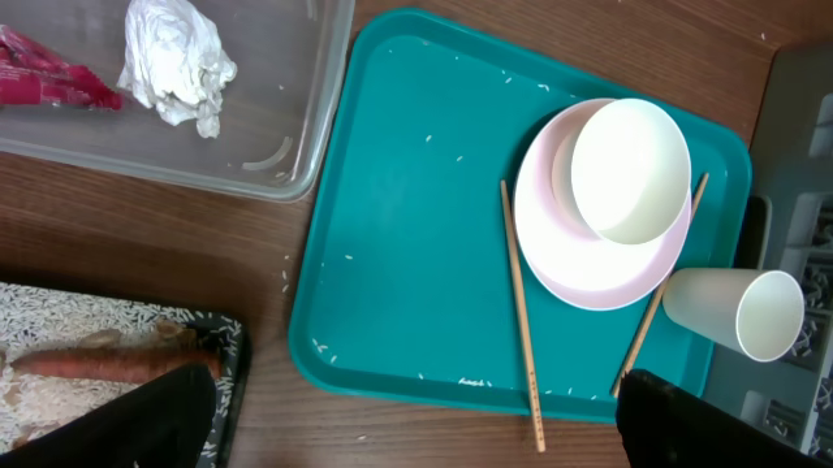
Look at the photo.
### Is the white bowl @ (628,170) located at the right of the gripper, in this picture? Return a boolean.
True

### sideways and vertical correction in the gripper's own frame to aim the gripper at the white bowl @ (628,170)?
0.193 meters to the right, 0.044 meters down

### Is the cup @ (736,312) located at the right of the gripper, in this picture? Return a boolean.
True

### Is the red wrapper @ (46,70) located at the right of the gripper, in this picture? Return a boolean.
False

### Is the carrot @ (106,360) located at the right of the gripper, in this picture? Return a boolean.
False

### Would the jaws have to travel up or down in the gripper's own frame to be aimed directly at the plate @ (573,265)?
Down

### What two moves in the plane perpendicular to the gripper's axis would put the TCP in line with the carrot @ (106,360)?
0.212 meters to the left, 0.130 meters down

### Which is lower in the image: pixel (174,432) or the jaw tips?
Pixel (174,432)

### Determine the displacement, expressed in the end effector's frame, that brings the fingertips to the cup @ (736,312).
0.257 meters to the right, 0.132 meters down, 0.206 meters forward

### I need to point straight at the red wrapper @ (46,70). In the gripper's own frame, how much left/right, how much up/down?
0.216 meters to the left, 0.051 meters up

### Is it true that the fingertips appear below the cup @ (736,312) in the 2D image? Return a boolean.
True

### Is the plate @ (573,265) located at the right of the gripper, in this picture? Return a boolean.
True

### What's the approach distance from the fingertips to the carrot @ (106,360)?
0.148 meters

